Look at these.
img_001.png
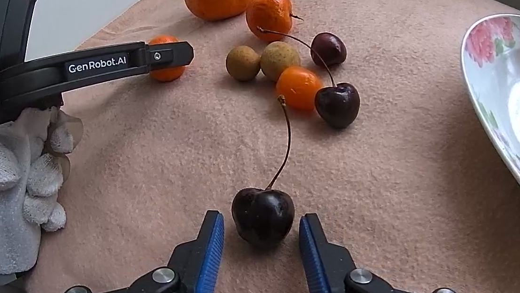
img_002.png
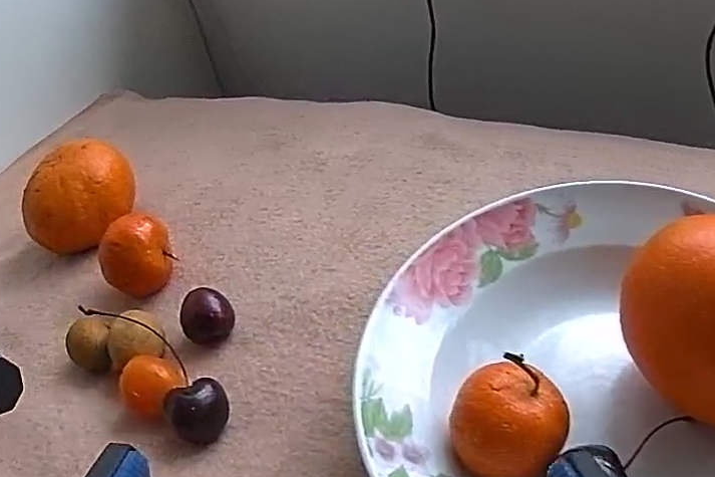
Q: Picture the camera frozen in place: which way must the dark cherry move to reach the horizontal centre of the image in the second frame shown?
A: right
